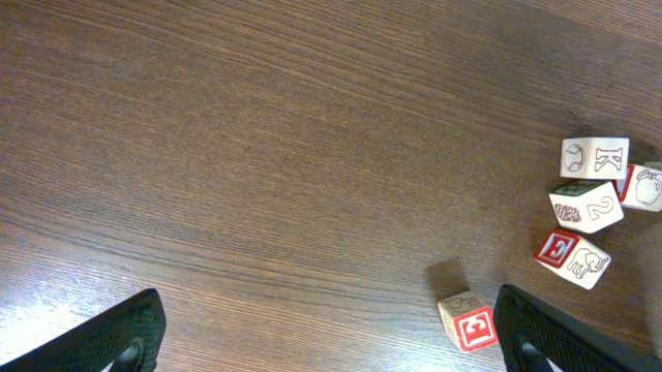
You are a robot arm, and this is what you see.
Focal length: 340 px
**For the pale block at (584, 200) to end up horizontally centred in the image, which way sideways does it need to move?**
left

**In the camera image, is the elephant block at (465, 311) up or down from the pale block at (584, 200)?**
down

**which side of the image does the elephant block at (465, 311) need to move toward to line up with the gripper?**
left

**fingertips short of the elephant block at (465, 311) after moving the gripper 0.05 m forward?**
Yes

